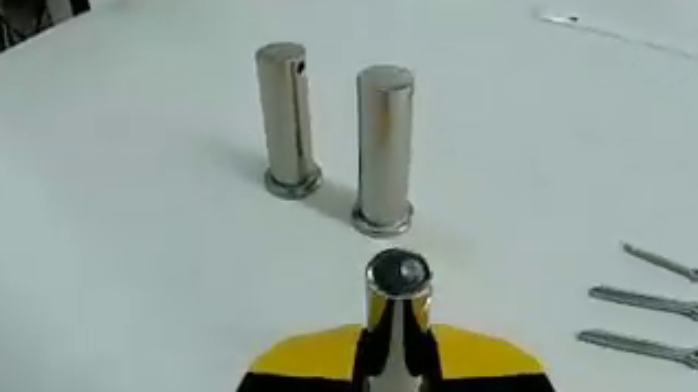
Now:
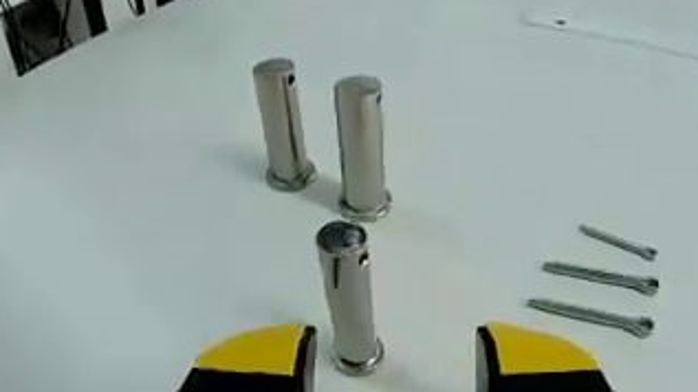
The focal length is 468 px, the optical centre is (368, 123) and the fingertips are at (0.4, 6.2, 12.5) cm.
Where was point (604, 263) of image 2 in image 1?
[653, 287]
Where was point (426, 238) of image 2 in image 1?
[455, 258]
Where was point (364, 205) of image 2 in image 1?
[383, 219]
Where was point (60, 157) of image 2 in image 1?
[34, 147]
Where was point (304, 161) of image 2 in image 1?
[310, 164]
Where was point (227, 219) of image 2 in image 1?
[222, 228]
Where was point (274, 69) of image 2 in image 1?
[282, 54]
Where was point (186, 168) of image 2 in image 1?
[175, 165]
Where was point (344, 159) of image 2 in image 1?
[362, 164]
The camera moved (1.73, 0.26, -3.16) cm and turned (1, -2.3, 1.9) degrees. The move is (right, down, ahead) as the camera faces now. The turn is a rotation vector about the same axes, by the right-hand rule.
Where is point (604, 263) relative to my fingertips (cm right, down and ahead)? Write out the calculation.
Match in image 1: (653, 287)
Lens distortion: too large to triangulate
Depth by eye ≈ 17.8 cm
Right of the camera ≈ 10.2 cm
Down from the camera ≈ 6.1 cm
From the fingertips = (right, down, depth) - fingertips = (10.2, 6.1, 17.8) - (0.4, 6.2, 12.5) = (9.8, -0.1, 5.3) cm
Is that point where the fingertips would close? no
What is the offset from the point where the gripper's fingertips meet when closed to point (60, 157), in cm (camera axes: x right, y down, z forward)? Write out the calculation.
Match in image 1: (34, 147)
Lens distortion: too large to triangulate
Depth by eye ≈ 26.6 cm
Right of the camera ≈ -20.8 cm
Down from the camera ≈ 2.3 cm
From the fingertips = (right, down, depth) - fingertips = (-20.8, 2.3, 26.6) - (0.4, 6.2, 12.5) = (-21.2, -3.9, 14.1) cm
Is that point where the fingertips would close? no
